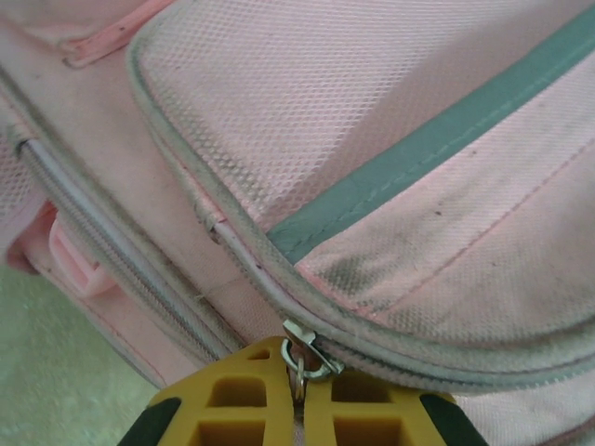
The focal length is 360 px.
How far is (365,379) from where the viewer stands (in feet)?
0.231

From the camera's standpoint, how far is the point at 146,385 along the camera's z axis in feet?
0.577

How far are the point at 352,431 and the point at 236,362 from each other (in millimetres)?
29

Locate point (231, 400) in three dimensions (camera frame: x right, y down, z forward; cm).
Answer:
(-1.3, 3.6, 7.3)

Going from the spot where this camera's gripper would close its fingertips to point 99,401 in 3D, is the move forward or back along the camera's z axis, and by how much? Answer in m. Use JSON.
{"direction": "forward", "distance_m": 0.077}

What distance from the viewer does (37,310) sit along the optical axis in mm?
179

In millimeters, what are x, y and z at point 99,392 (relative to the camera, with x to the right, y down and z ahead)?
(-94, 83, 172)

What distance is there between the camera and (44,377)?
0.171 metres

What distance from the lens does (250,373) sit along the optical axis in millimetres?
72

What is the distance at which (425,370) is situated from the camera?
0.062 metres

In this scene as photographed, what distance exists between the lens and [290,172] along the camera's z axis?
3.71 inches

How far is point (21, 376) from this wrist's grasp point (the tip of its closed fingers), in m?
0.156

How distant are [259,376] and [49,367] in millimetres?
155

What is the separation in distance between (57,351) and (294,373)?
16.0 centimetres

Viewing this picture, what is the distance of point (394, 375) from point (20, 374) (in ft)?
0.616

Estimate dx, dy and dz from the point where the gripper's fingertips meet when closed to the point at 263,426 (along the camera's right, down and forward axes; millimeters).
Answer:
(-6, -1, -36)

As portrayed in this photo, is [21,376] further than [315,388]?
Yes

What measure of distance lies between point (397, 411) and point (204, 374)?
37 millimetres

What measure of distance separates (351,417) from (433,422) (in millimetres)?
13

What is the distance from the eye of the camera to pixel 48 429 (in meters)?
0.165

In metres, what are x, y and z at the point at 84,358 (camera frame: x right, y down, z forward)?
(-0.103, 0.067, 0.176)

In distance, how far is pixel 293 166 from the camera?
95mm
